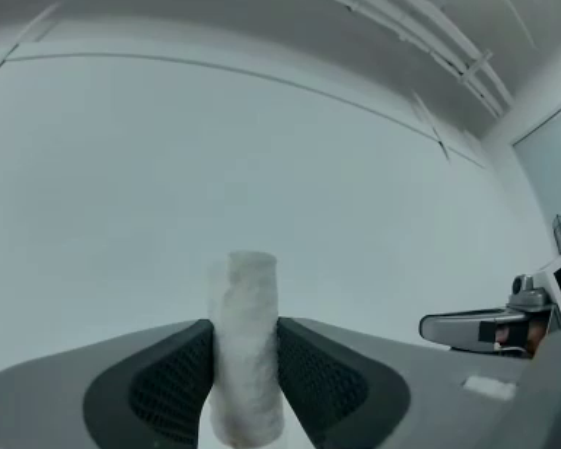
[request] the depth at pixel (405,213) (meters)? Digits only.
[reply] 0.846
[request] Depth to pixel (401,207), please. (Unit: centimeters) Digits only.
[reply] 84.7
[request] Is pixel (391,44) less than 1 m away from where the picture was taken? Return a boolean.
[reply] False
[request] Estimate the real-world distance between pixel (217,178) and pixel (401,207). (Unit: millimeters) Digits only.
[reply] 714
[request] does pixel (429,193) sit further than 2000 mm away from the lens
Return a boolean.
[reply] False
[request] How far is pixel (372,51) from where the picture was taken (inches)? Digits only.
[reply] 60.7
